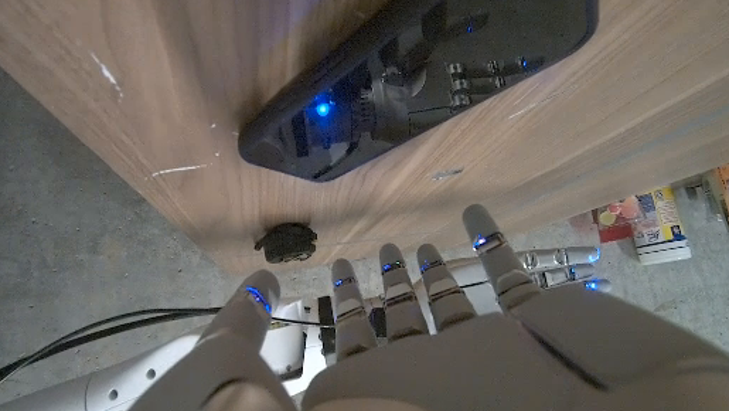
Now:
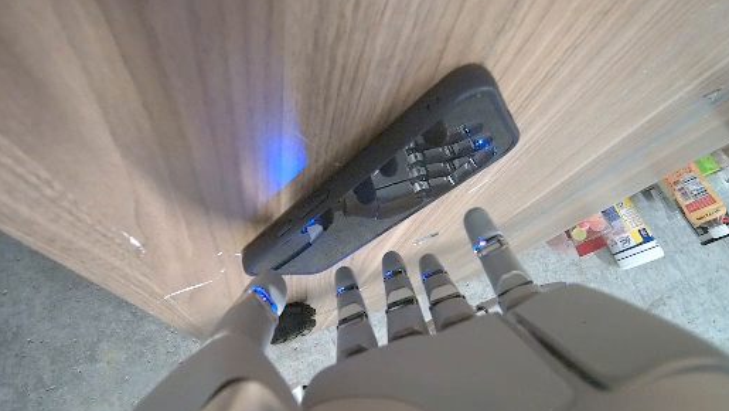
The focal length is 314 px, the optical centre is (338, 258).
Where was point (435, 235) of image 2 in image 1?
[458, 173]
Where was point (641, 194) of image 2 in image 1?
[685, 190]
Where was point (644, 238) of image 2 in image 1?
[675, 236]
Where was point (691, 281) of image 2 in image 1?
[710, 290]
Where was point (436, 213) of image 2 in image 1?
[466, 140]
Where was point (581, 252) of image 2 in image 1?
[603, 239]
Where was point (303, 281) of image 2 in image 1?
[307, 198]
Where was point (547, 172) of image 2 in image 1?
[604, 113]
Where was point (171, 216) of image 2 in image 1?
[151, 44]
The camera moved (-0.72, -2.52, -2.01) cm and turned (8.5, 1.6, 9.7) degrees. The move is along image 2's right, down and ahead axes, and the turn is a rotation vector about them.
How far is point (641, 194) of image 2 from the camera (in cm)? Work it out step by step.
Match in image 1: (685, 190)
Lens distortion: small
With the camera's turn undone = (685, 190) rotated by (-8.5, -1.6, -9.7) degrees = (644, 186)
Disparity in y = 186 − 194 = -8 px, too small to triangulate
Depth by eye ≈ 111.2 cm
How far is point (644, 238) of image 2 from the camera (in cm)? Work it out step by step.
Match in image 1: (675, 236)
Lens distortion: small
With the camera's turn undone = (675, 236) rotated by (-8.5, -1.6, -9.7) degrees = (649, 229)
Disparity in y = 229 − 238 = -9 px, too small to triangulate
Depth by eye ≈ 91.6 cm
